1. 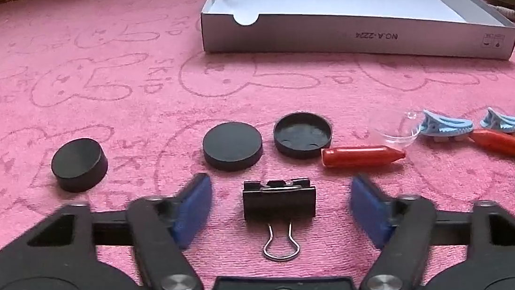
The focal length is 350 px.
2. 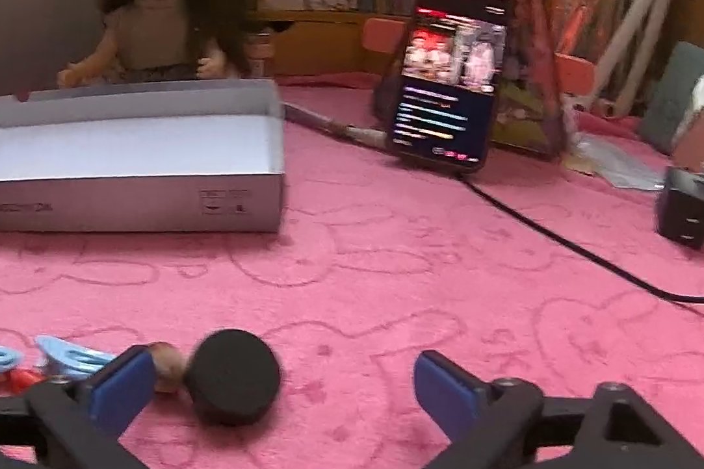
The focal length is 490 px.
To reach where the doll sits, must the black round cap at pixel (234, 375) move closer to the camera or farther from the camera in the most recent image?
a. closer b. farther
b
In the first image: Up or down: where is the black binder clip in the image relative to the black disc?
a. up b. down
b
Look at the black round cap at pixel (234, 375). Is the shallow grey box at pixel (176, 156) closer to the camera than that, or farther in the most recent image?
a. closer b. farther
b
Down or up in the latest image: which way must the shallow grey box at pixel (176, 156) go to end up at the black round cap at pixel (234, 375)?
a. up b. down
b
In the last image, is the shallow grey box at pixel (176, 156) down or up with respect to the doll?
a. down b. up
a
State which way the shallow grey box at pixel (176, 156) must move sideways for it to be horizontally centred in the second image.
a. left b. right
b
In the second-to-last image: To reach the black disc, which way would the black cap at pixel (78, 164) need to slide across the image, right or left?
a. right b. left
a
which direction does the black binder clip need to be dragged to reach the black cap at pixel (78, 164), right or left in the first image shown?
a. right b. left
b
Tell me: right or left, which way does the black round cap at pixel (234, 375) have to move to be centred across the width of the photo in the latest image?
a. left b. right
b
